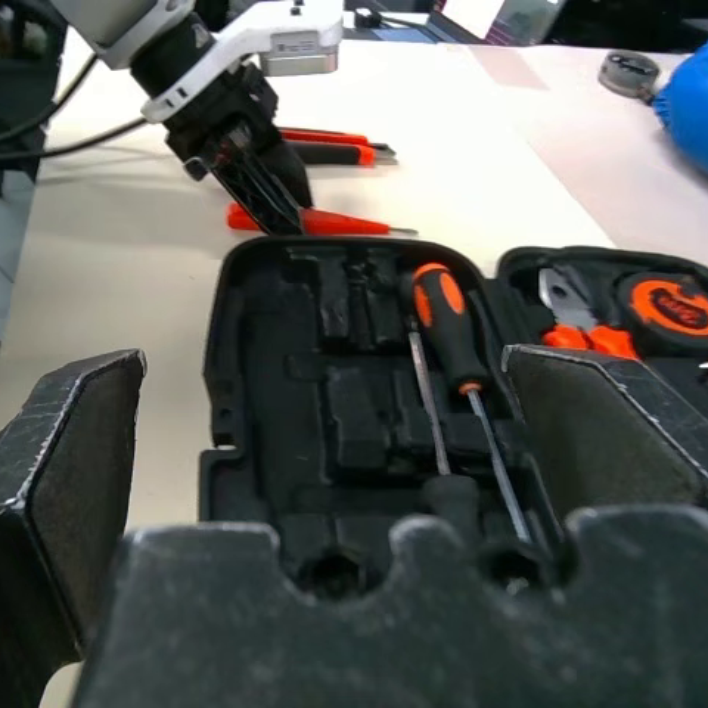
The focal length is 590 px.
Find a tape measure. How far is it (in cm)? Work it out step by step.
Position in the image: (629, 74)
Endpoints: (601, 64), (653, 82)
Apparent size = sqrt((653 - 601)^2 + (82 - 64)^2) = 55 px
True size: about 5.1 cm
Distance = focal length * true size / apparent size = 590 * 5.1 / 55 = 54.7 cm
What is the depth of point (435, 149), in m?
0.457
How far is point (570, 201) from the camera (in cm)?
42.1
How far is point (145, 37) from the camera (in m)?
0.284
